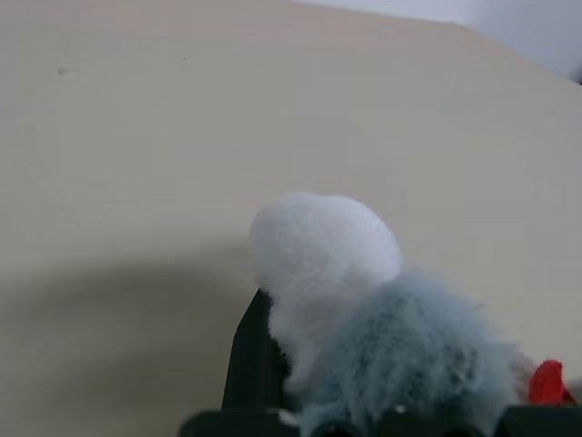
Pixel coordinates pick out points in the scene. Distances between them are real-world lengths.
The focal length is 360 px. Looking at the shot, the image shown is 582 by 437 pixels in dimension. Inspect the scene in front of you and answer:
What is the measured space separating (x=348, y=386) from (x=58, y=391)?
0.342 feet

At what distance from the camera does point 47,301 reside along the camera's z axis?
13.4cm

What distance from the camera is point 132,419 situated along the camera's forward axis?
0.114m

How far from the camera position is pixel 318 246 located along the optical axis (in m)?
0.085

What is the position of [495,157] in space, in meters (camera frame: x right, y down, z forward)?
(0.177, -0.054, 0.307)

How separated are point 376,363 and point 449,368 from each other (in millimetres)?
12

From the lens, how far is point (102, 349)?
126 mm

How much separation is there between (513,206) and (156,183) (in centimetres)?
24.1

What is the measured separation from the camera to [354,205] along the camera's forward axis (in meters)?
0.098

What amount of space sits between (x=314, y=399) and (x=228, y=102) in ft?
0.806

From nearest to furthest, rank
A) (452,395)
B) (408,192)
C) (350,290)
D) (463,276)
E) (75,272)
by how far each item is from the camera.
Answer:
(452,395)
(350,290)
(75,272)
(463,276)
(408,192)

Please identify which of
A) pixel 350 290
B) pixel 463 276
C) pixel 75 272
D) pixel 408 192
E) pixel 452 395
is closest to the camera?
pixel 452 395

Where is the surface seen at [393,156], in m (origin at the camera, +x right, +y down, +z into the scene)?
(0.076, -0.048, 0.266)

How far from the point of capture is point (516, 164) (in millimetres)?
307

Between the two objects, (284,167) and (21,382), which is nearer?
(21,382)

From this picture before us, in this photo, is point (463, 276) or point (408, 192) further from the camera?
point (408, 192)

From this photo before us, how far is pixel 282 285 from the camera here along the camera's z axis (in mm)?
84

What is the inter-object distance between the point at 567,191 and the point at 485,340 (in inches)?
11.76

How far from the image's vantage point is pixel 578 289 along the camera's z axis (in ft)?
0.671

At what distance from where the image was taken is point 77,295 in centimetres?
13.8

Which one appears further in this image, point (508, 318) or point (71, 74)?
point (71, 74)

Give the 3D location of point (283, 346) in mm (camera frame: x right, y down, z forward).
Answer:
(-2, 27, 75)

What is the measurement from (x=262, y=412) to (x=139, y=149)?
191 mm
